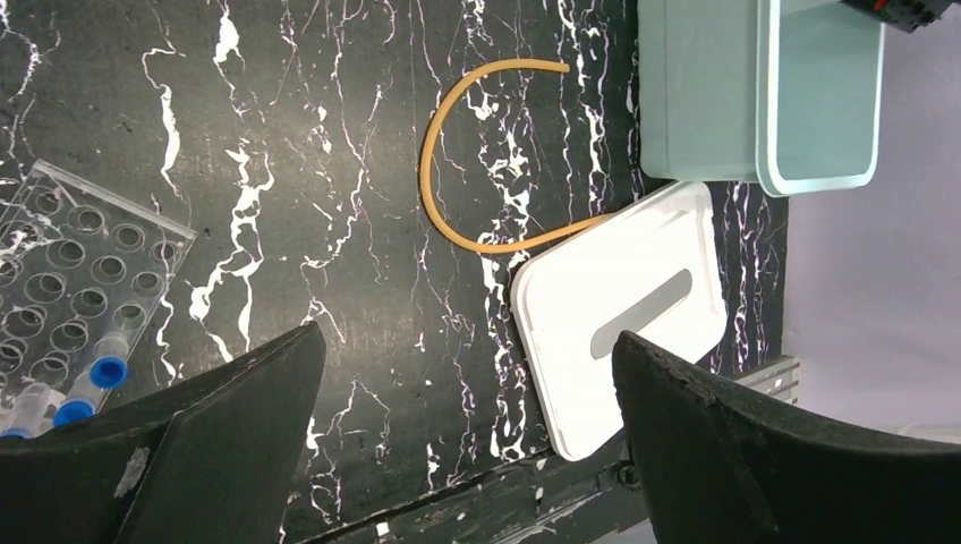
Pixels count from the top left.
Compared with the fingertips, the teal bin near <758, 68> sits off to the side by 225 mm right.
